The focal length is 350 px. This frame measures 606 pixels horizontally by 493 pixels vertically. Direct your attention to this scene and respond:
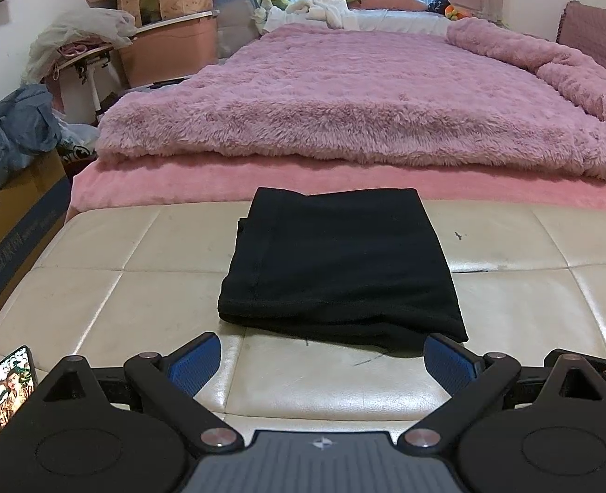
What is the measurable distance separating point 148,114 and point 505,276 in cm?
62.2

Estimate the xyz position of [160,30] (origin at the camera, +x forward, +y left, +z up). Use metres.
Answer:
(1.504, 0.787, 1.171)

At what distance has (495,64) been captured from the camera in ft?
3.799

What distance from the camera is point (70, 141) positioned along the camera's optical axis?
1228mm

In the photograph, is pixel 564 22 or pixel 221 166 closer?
pixel 221 166

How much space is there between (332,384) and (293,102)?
0.444 metres

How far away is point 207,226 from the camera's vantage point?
1.602ft

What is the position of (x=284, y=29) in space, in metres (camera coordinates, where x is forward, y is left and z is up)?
(1.743, 0.124, 1.267)

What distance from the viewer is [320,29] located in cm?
177.0

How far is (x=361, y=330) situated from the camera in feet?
1.013

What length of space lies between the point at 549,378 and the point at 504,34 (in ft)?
5.970

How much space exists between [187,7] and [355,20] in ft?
3.380

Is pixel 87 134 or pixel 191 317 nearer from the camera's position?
pixel 191 317

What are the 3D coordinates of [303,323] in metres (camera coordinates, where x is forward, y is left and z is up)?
(0.326, -0.001, -0.074)

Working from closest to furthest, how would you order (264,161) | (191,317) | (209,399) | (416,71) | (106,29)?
1. (209,399)
2. (191,317)
3. (264,161)
4. (416,71)
5. (106,29)

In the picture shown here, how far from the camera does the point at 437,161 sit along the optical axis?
0.530m

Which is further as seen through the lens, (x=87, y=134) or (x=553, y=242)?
(x=87, y=134)

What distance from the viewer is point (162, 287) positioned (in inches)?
15.85

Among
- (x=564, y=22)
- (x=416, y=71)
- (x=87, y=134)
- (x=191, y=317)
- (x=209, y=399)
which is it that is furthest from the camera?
(x=564, y=22)

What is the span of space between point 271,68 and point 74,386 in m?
1.103

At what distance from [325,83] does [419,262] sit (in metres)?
0.527

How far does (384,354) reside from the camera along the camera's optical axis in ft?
1.005

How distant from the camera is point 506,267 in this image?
1.220 feet
